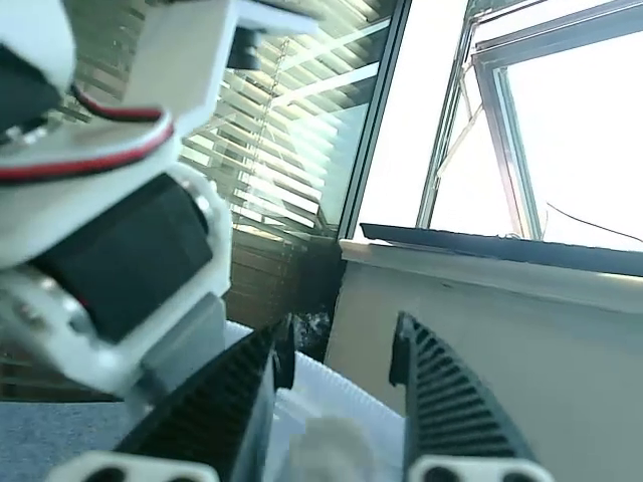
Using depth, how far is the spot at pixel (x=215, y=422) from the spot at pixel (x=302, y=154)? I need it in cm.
~66.1 cm
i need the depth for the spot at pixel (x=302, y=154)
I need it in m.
~0.725 m
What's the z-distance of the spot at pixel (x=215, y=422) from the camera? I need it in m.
~0.087 m
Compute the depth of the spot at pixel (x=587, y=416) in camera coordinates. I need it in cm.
~43.6 cm
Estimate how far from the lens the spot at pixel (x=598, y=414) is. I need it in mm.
~429 mm
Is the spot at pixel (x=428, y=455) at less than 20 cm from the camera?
yes
